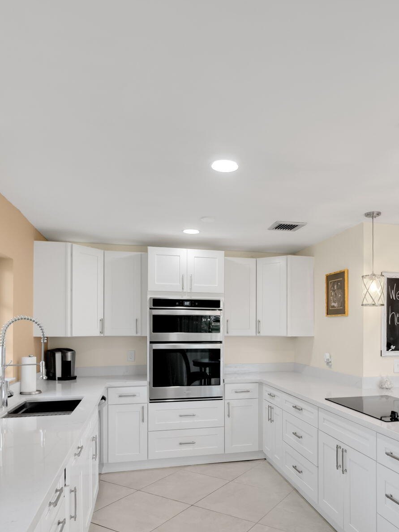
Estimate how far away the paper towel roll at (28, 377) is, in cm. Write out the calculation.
Endpoints: (28, 355), (28, 394)
True span ≈ 29.2 cm
Span in pixels = 394 − 355 = 39 px
Focal length ≈ 420 px
Distance from the camera = focal length × true span ÷ span in pixels = 420 × 29.2 ÷ 39 = 314.5 cm
